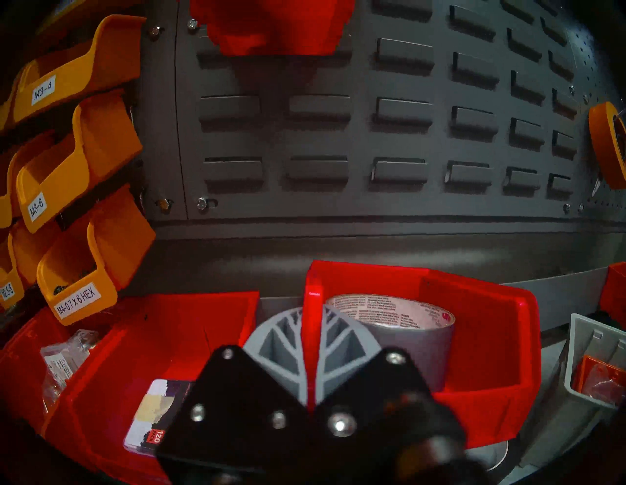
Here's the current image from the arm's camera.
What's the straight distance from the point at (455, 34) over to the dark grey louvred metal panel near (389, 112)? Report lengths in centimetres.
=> 10.4cm
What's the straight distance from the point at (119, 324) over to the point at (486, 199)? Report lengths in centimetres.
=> 35.1cm
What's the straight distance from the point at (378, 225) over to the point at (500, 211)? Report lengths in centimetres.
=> 13.6cm
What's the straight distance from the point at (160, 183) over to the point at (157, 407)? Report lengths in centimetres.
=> 18.3cm
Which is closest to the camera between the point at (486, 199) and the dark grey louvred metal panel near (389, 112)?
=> the dark grey louvred metal panel near (389, 112)
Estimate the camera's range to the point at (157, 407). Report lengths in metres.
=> 0.151m
